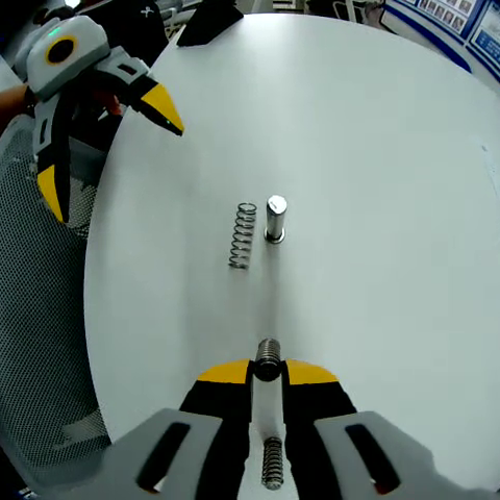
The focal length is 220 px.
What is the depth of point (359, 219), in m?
0.18
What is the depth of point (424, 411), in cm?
14.3
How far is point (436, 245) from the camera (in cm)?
17.7
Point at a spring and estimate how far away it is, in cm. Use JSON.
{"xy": [245, 223], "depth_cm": 18.0}
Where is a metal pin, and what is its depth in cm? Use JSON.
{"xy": [277, 205], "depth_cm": 12.1}
